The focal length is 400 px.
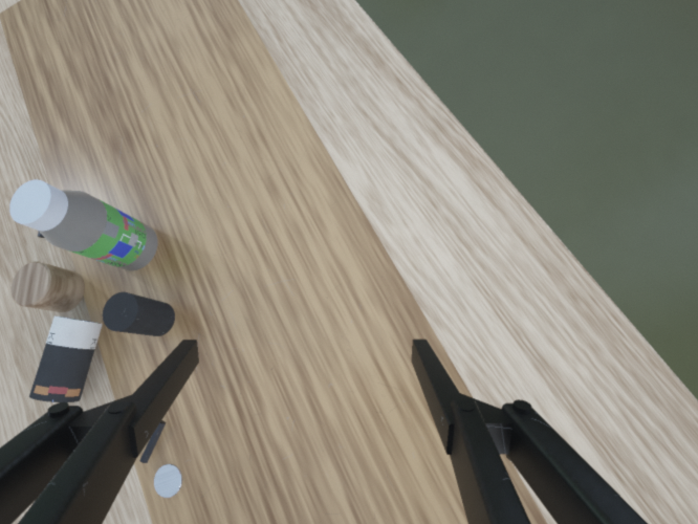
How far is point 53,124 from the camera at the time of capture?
0.398 m

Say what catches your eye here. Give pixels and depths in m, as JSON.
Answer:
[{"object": "coin", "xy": [168, 480], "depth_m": 0.287}, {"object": "cylinder", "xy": [137, 314], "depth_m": 0.279}, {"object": "battery", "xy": [65, 361], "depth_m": 0.296}, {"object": "bottle", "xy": [84, 225], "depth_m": 0.271}]

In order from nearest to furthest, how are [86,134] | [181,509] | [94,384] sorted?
[181,509] → [94,384] → [86,134]

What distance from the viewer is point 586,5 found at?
1.064 metres

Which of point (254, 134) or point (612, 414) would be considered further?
point (254, 134)

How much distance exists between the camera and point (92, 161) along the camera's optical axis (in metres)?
0.377

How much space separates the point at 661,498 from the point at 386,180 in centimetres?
26.9

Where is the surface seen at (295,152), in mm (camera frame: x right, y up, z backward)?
(-46, 93, -341)

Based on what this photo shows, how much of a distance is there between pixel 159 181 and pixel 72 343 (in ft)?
0.493

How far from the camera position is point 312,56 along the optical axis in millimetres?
365

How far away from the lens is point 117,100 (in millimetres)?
391

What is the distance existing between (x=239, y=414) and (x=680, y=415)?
0.287 metres

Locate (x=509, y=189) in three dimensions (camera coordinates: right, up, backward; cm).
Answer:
(12.0, 5.4, -30.2)

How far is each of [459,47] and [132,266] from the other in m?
1.075

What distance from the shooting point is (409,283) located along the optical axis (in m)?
0.297

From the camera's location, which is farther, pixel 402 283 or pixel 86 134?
pixel 86 134

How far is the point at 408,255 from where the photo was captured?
0.303 meters

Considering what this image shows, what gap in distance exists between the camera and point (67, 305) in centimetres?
33.1
